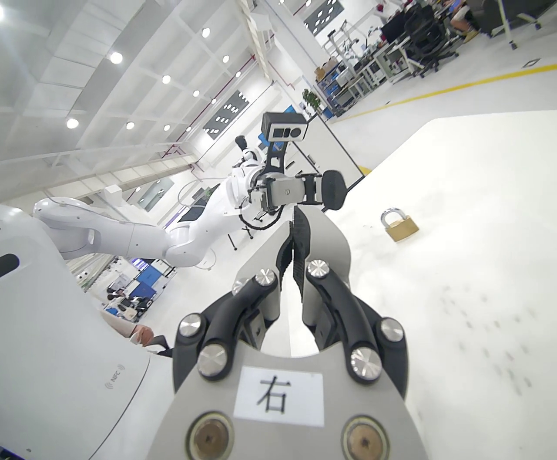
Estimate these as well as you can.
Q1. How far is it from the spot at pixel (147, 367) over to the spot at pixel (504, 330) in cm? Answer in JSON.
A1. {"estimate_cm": 50.2}

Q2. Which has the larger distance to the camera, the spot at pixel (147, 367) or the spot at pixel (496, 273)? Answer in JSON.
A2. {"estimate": "spot at pixel (147, 367)"}

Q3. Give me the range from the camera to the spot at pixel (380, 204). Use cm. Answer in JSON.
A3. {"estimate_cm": 47.7}

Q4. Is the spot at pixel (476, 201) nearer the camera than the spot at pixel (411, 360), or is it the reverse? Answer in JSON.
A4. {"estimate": "spot at pixel (411, 360)"}

